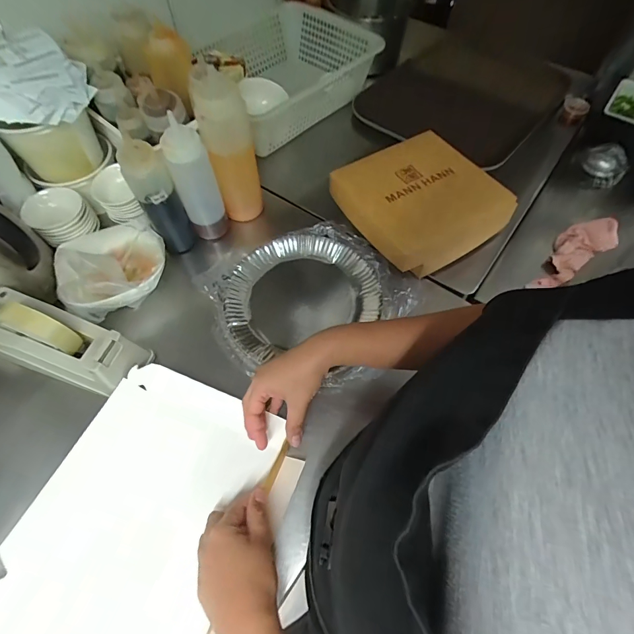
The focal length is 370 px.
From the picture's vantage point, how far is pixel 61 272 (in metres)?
0.55

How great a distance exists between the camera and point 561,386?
0.542 ft

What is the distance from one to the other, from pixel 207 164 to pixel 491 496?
21.61 inches

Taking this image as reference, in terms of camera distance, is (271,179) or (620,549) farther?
(271,179)

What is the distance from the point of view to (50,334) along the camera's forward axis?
1.496ft

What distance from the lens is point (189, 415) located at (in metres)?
0.49

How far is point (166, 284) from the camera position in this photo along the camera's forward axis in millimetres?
622

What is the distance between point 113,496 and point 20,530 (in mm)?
94

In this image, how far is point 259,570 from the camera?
32.9 cm

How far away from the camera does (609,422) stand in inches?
5.84

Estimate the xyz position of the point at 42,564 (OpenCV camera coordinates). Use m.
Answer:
(-0.308, 0.279, 0.421)

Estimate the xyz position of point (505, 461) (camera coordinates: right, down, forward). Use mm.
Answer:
(84, 64, 166)

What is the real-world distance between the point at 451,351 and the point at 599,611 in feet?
0.43

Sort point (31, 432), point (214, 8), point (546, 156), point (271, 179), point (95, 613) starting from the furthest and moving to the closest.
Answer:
point (214, 8) > point (546, 156) > point (271, 179) > point (31, 432) > point (95, 613)

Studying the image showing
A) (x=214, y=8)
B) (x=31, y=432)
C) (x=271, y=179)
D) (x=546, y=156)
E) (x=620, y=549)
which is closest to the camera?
(x=620, y=549)

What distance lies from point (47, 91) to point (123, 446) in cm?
48.8

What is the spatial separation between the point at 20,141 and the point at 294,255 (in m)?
0.43

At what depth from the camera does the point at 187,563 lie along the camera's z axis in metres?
0.47

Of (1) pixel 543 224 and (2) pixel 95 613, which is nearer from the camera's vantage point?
(2) pixel 95 613

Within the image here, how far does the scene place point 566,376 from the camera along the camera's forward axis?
166 millimetres

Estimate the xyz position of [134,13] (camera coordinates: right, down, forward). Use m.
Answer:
(-0.307, -0.510, 0.629)

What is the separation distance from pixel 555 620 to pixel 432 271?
0.52 m
